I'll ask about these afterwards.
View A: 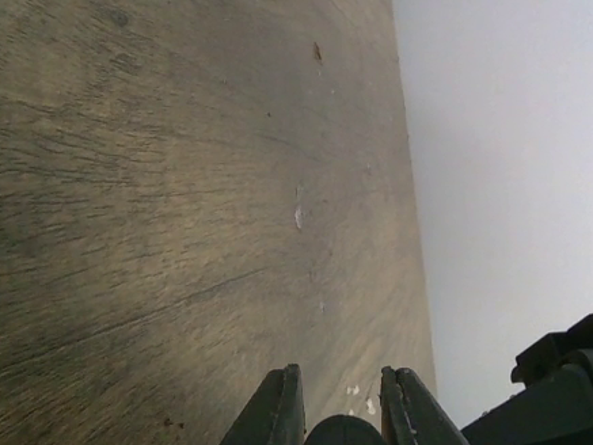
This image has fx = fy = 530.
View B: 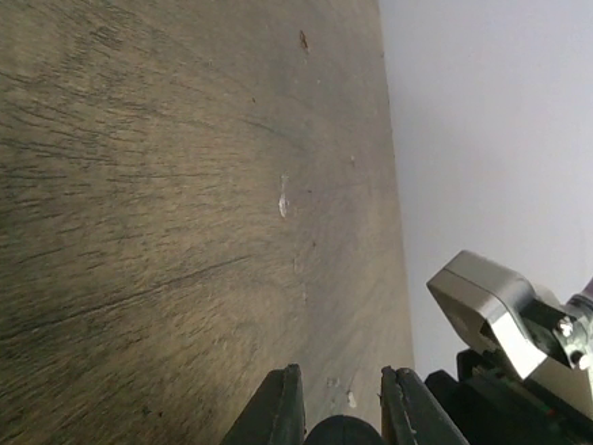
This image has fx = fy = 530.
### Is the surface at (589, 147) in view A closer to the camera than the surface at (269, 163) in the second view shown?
No

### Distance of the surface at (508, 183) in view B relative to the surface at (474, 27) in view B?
21.4 centimeters

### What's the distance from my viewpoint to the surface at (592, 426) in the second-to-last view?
14.8 centimeters

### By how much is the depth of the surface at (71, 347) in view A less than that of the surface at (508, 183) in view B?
60.5 centimeters

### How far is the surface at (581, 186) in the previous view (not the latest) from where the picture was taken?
67.2 centimeters

